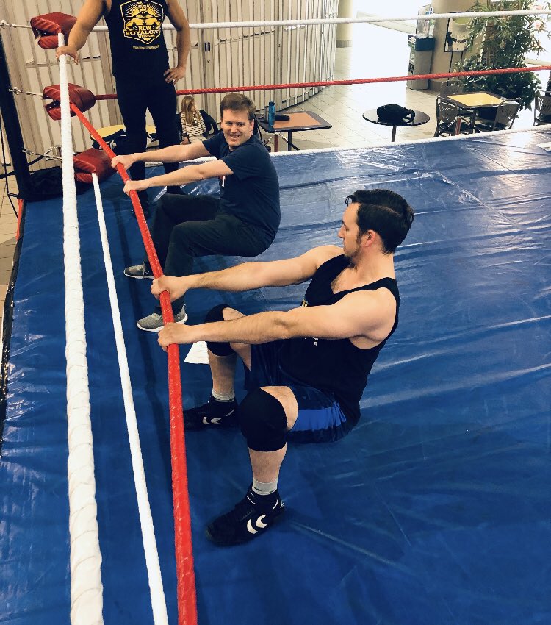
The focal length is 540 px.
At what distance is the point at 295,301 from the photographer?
256 centimetres

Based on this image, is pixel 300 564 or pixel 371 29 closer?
pixel 300 564

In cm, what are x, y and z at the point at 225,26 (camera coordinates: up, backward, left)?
(177, -334, 31)

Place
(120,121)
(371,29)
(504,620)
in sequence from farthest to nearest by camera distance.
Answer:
(371,29) → (120,121) → (504,620)

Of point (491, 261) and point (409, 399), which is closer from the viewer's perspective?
point (409, 399)

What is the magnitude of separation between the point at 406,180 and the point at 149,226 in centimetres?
183

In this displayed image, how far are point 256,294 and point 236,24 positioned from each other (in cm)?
186

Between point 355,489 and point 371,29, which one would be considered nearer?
point 355,489

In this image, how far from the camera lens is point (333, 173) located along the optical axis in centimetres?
386

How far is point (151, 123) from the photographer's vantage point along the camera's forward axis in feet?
19.8

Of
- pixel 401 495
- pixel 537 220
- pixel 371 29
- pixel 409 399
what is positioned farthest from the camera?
pixel 371 29

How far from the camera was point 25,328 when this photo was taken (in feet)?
7.61

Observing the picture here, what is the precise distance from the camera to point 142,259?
2.84 meters

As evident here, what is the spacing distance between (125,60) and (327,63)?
736 centimetres

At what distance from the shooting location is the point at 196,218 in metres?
2.55

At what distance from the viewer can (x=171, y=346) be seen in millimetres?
1342

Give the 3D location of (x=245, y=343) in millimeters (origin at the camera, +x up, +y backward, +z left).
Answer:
(-88, -1561, 88)

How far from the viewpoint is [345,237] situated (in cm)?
156

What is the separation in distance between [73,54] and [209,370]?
1.66 m

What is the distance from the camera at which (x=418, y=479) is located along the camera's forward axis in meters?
1.73

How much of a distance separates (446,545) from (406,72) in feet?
34.0

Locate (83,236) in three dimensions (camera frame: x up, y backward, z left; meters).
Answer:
(0.43, -3.04, 1.08)

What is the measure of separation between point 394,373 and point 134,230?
5.74ft
